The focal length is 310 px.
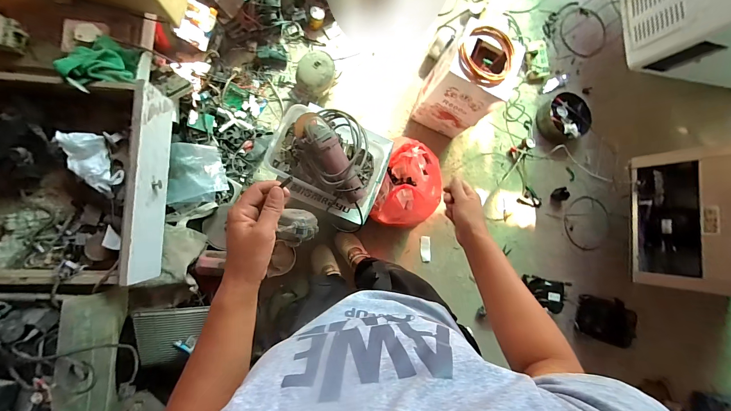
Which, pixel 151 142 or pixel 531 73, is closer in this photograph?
pixel 151 142

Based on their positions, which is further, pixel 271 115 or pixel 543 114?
pixel 543 114

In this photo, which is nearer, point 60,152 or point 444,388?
point 444,388

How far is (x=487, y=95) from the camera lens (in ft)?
3.77

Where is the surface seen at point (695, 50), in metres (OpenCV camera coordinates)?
(1.281, -0.600, 1.191)

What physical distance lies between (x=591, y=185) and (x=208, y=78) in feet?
6.22

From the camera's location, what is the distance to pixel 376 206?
1.25 metres

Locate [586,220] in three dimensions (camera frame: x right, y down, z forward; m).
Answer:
(1.140, 0.077, 1.580)

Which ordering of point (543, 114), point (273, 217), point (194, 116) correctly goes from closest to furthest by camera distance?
point (273, 217) < point (194, 116) < point (543, 114)

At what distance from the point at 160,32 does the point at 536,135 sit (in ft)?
5.72

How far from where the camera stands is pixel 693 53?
1.20 metres

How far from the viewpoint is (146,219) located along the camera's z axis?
719mm

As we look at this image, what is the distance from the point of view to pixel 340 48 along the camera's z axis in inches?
57.21

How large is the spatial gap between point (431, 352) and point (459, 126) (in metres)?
1.28

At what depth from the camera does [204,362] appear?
0.35m

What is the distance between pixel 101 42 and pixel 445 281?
1.43 m

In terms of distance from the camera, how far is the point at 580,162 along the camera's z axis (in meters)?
1.65

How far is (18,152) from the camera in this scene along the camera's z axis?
0.68 metres

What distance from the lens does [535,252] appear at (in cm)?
161.6

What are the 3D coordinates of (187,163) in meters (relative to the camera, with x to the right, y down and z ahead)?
(-0.682, -0.161, 1.173)

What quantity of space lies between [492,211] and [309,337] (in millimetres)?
1420

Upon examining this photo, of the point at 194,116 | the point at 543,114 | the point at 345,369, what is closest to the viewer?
the point at 345,369

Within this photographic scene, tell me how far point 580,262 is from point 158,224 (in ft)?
6.17
